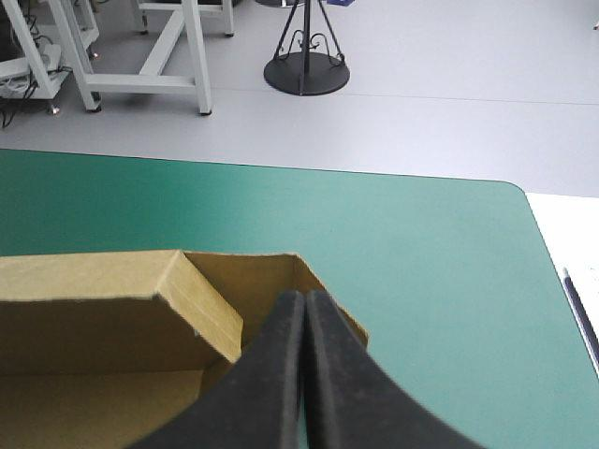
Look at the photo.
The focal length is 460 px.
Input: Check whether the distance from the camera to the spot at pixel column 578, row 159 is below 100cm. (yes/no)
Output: No
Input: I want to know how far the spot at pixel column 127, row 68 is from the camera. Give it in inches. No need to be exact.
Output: 116in.
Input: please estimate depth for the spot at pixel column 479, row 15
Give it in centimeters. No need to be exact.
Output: 353cm, roughly.
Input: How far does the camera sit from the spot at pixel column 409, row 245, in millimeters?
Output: Roughly 664mm from the viewpoint.
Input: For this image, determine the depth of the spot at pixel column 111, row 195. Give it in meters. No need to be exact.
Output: Estimated at 0.74m.
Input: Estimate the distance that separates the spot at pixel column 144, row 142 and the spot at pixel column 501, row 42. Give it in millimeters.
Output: Roughly 2439mm in a straight line.
